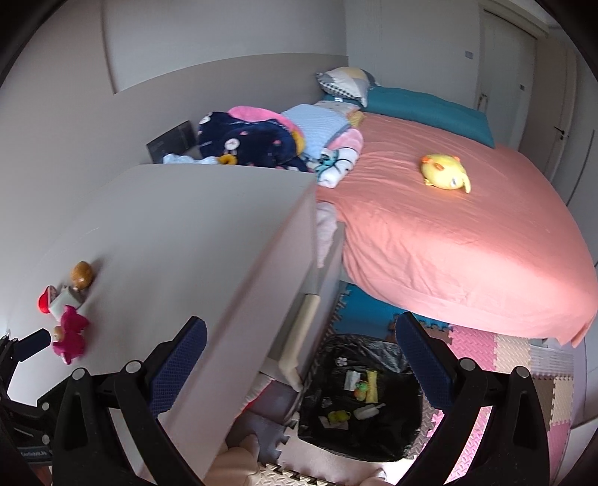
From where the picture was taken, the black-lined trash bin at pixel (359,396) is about 0.70 m away.
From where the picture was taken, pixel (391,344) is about 0.64 m away.
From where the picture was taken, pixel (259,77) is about 0.80 m away.
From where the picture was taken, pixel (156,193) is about 0.34 m away.
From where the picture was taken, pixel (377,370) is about 0.72 m away.
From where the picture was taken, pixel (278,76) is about 0.92 m away.
